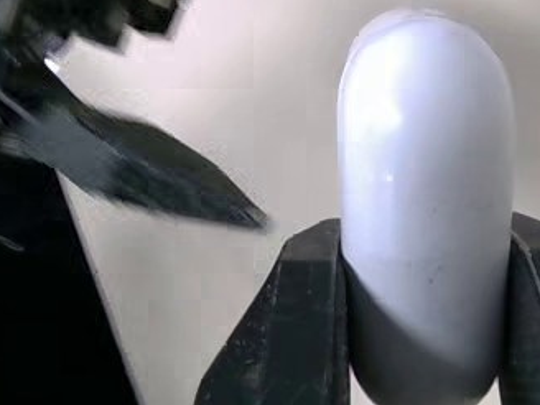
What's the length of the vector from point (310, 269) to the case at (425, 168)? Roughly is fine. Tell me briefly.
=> ~18 millimeters
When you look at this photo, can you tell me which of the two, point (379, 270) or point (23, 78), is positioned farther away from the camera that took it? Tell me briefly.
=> Farther: point (23, 78)
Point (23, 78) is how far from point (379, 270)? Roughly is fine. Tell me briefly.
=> Just about 103 millimeters.
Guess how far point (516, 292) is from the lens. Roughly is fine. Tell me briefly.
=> About 75 millimeters.
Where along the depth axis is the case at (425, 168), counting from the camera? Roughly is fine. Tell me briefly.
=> About 69 millimeters from the camera.
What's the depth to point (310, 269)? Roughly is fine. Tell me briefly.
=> Point (310, 269) sits about 77 millimeters away.
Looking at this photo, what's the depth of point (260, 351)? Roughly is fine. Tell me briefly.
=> Point (260, 351) sits about 67 millimeters away.
